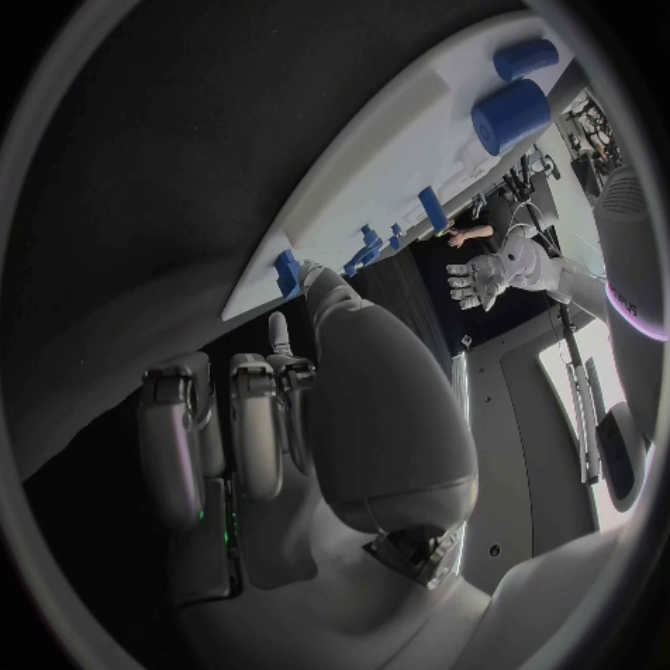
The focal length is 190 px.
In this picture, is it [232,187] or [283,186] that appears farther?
[283,186]

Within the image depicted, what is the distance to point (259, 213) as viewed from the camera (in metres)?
0.09

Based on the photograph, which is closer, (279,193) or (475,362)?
(279,193)

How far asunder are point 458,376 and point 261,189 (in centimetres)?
316.8

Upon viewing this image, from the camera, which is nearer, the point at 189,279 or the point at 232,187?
the point at 232,187

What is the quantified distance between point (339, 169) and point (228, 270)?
0.302 ft

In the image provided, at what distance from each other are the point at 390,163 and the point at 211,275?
0.404 ft

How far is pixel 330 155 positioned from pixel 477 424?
2561 mm

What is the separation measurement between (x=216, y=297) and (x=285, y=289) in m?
0.06

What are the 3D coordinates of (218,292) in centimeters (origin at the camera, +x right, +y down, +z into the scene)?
(-9.3, -2.8, 13.3)

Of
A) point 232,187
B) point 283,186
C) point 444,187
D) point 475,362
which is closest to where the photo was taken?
point 232,187

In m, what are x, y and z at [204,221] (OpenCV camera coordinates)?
(-0.060, -0.043, 0.070)

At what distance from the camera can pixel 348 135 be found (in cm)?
7.3

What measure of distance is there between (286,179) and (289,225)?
0.03 m

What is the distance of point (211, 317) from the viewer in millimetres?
161

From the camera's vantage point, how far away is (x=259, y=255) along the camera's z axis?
122mm

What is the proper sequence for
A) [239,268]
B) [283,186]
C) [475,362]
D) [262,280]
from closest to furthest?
[283,186], [239,268], [262,280], [475,362]

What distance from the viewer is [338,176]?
0.277ft

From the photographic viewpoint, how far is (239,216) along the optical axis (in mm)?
85

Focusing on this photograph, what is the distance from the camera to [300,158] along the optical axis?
0.08m

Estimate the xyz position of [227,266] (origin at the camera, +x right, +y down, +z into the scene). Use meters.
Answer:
(-0.074, -0.038, 0.114)

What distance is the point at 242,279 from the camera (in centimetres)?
13.7

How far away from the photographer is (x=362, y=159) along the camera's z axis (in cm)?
7.7
